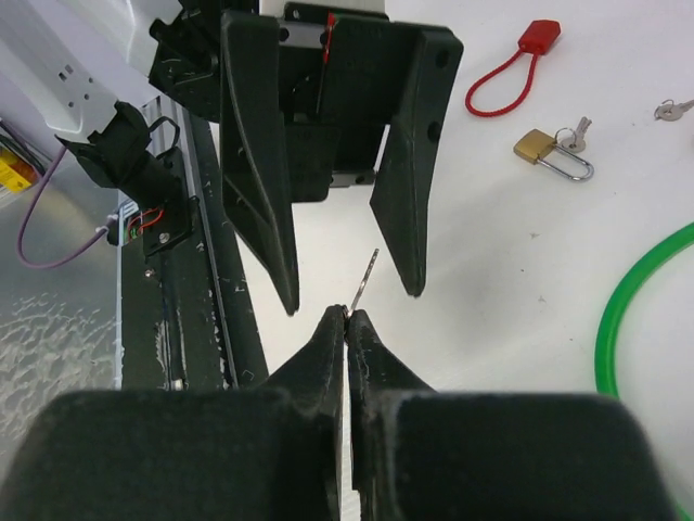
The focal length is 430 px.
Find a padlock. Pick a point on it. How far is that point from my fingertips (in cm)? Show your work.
Where the fingertips would meet: pixel (348, 318), depth: about 14.9 cm
Padlock: pixel (536, 145), depth: about 39.5 cm
Ahead = object depth - fingertip depth = 39.5 - 14.9 = 24.6 cm
Right of the fingertips: about 17.4 cm
Down from the fingertips: about -13.0 cm
Straight-line distance = sqrt(ahead^2 + right^2 + down^2) = sqrt(24.6^2 + 17.4^2 + (-13.0)^2) = 32.8 cm
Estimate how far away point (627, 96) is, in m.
0.400
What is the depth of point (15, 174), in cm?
75.5
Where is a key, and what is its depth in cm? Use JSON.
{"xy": [670, 111], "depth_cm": 37.3}
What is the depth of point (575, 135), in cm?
38.7
